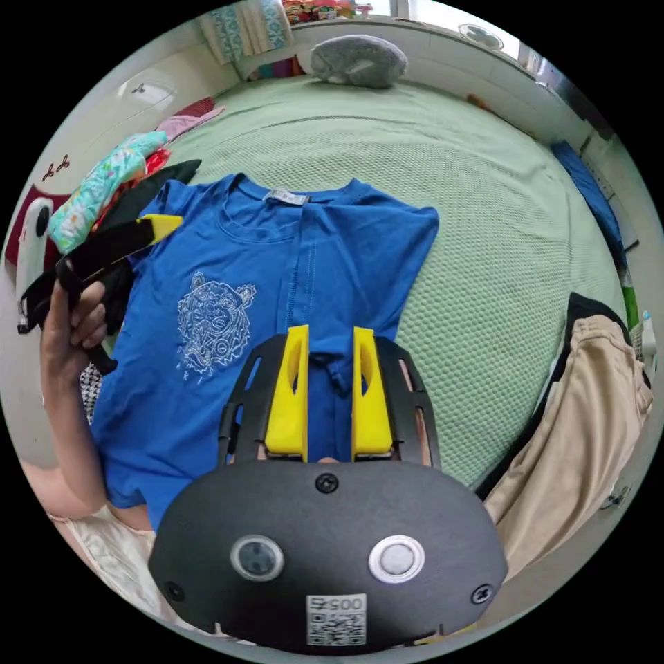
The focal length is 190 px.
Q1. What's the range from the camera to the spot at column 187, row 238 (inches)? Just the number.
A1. 8

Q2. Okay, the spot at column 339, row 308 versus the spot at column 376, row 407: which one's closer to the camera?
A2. spot at column 376, row 407

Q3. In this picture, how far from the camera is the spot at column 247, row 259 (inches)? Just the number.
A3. 8

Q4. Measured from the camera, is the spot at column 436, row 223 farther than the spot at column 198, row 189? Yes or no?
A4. no

